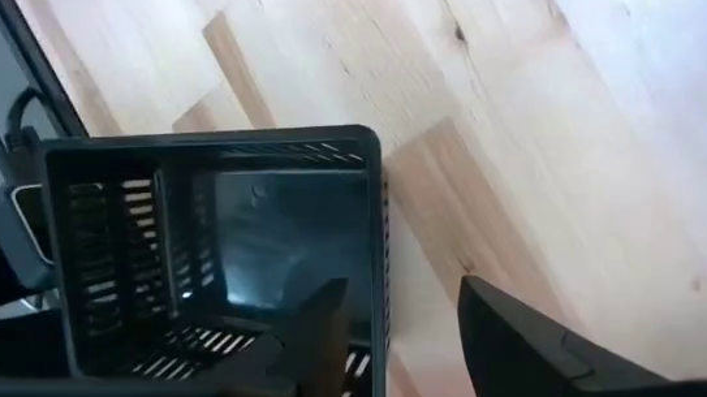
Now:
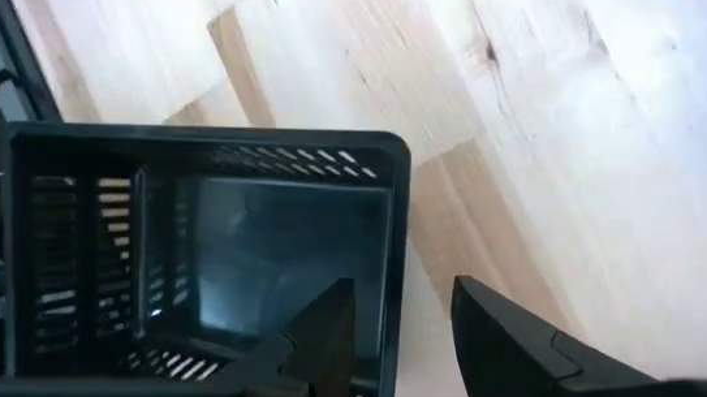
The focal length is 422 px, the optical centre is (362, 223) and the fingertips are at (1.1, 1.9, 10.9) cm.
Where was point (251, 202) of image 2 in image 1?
[259, 190]
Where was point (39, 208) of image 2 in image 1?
[76, 213]
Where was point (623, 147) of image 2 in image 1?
[588, 113]
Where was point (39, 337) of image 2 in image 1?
[89, 323]
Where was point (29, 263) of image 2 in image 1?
[73, 260]
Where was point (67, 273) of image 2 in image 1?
[105, 267]
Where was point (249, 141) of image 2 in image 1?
[244, 141]
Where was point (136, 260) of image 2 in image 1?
[163, 250]
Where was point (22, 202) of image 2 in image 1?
[61, 209]
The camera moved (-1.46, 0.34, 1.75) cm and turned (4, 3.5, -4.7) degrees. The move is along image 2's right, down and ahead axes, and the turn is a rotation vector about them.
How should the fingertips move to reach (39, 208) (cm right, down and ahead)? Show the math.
Match in image 1: (76, 213)
Lens distortion: small
With the camera's turn undone = (76, 213) rotated by (-4, -3.5, 4.7) degrees = (38, 217)
Disparity in y = 217 - 208 = 9 px, too small to triangulate
Depth ≈ 16.4 cm
Right of the camera = (x - centre x) · depth / focal length = (39 - 362) · 16.4 / 422 = -12.6 cm
Down from the camera = (y - centre y) · depth / focal length = (208 - 223) · 16.4 / 422 = -0.6 cm
Offset = (right, down, depth) - fingertips = (-12.6, -0.6, 16.4) - (1.1, 1.9, 10.9) = (-13.7, -2.5, 5.5) cm
If I closed now, would that point be between the fingertips? no
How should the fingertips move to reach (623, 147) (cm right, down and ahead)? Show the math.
Match in image 1: (588, 113)
Lens distortion: small
With the camera's turn undone = (588, 113) rotated by (-4, -3.5, 4.7) degrees = (560, 164)
Disparity in x = 560 - 623 = -63 px
Pixels from centre = 560 - 362 = 198 px
Depth = (focal length · move right - pixels from centre · move ahead) / disparity = (422 · (-1.46) - 198 · 1.75) / (-63) = (-616.12 - 346.5) / (-63) = -962.62 / (-63) = 15.3 cm
Right of the camera = (x - centre x) · depth / focal length = (623 - 362) · 15.3 / 422 = 9.5 cm
Down from the camera = (y - centre y) · depth / focal length = (147 - 223) · 15.3 / 422 = -2.8 cm
Offset = (right, down, depth) - fingertips = (9.5, -2.8, 15.3) - (1.1, 1.9, 10.9) = (8.4, -4.7, 4.4) cm
If I closed now, would that point be between the fingertips? no
